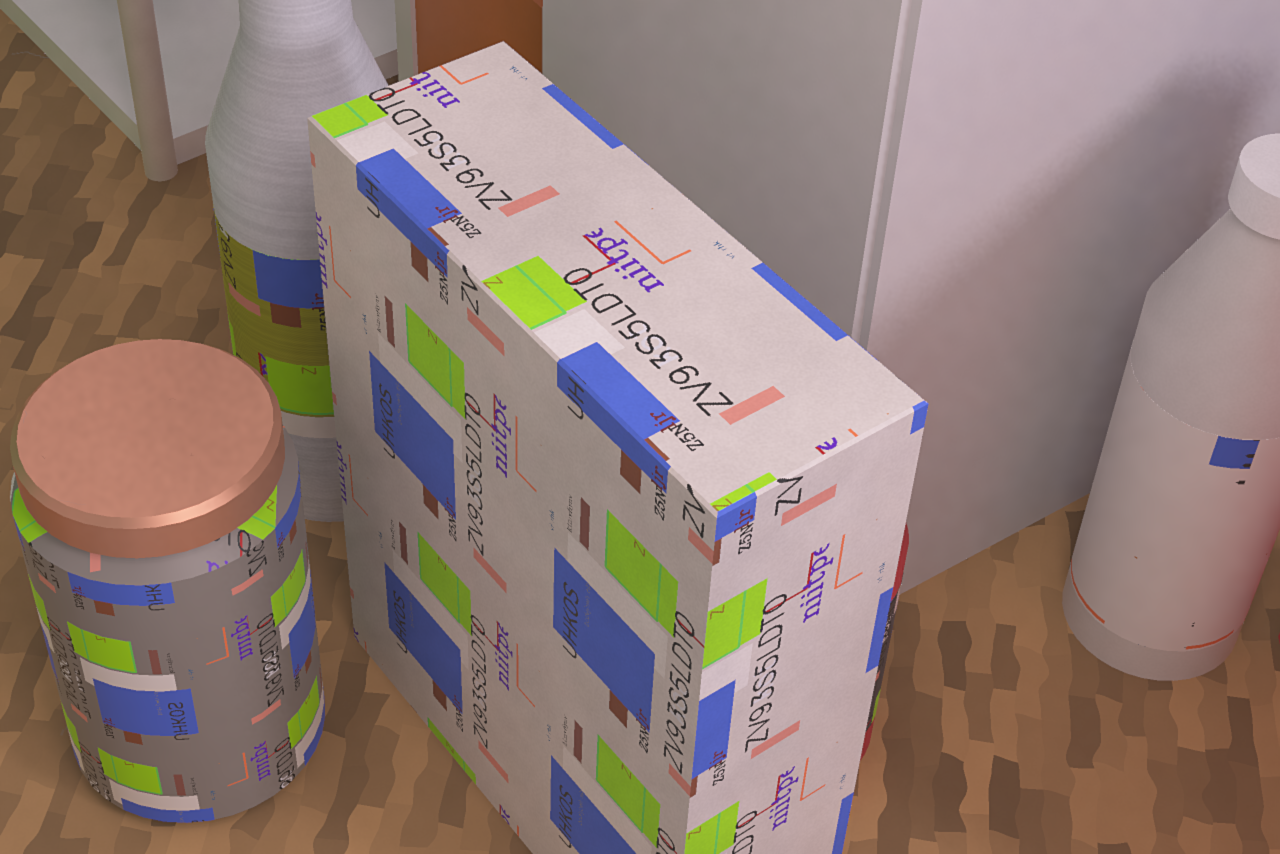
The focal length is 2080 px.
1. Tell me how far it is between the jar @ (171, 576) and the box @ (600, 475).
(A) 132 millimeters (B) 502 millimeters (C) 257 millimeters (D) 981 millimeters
A
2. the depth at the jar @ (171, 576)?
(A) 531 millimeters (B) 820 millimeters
A
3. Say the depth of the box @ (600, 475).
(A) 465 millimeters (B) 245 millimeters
A
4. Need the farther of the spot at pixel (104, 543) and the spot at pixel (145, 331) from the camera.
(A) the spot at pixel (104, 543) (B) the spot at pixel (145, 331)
B
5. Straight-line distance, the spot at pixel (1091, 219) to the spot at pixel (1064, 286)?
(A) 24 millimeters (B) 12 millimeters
A
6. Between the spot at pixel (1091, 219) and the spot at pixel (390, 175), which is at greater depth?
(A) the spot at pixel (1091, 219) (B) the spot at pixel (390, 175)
A
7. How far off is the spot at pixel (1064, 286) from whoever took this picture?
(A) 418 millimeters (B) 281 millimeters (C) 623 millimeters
C
